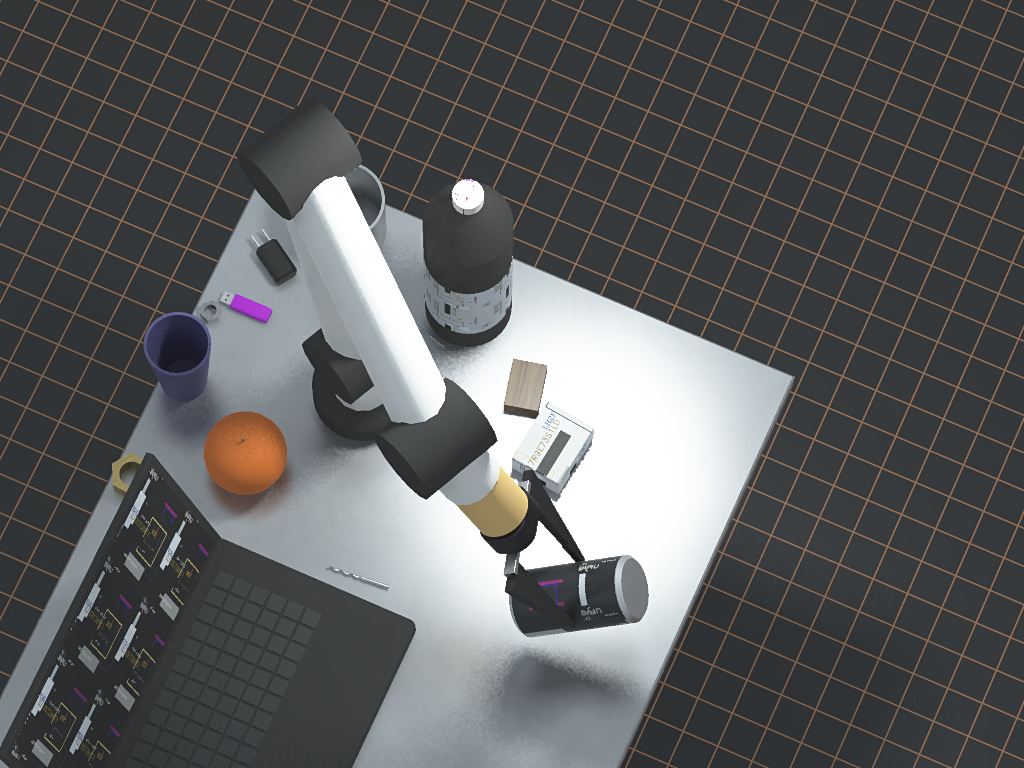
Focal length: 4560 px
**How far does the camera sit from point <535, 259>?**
5.33 metres

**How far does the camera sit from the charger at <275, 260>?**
4.61 metres

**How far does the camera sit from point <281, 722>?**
4.46 metres

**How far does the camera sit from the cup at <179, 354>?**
4.58 metres

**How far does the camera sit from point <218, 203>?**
5.35 metres

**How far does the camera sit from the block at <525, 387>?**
4.57 metres

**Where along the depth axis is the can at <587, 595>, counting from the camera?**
4.35 metres

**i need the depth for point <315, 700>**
4.47 metres

